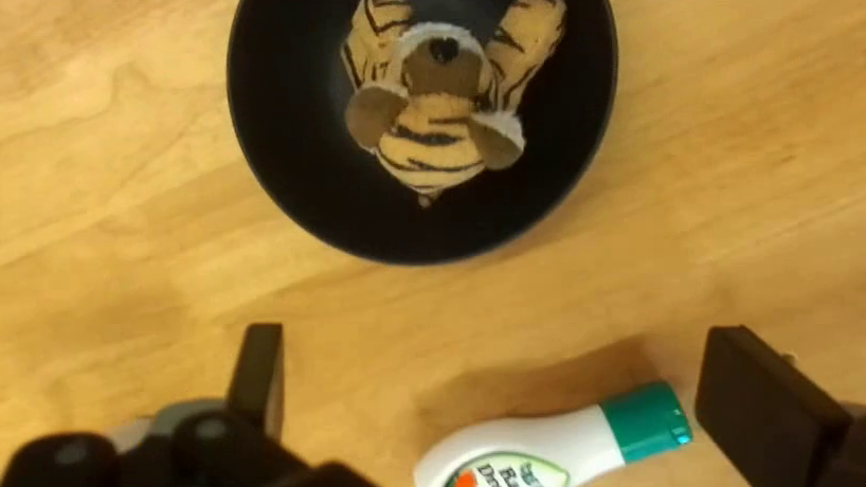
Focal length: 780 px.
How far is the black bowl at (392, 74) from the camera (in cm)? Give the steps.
True size ≈ 17.3 cm
Opposite edges: (228, 74), (616, 74)
Size in pixels = 616 - 228 = 388 px
Distance = focal length * true size / size in pixels = 780 * 17.3 / 388 = 34.8 cm
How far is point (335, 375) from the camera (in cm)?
45.5
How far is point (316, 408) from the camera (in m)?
0.461
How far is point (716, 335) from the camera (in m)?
0.152
